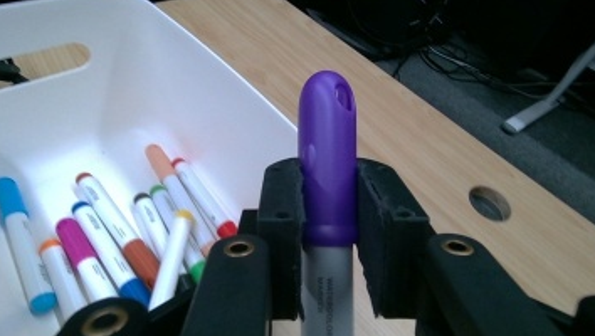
camera-to-purple-capped marker located at (328,170) distance: 98 mm
pixel (116,2)/pixel (510,5) farther from lens: pixel (510,5)
est. distance pixel (116,2) to the purple-capped marker located at (328,170): 278 mm
measured depth of pixel (74,17): 279 mm
pixel (489,207) camera depth: 411 mm
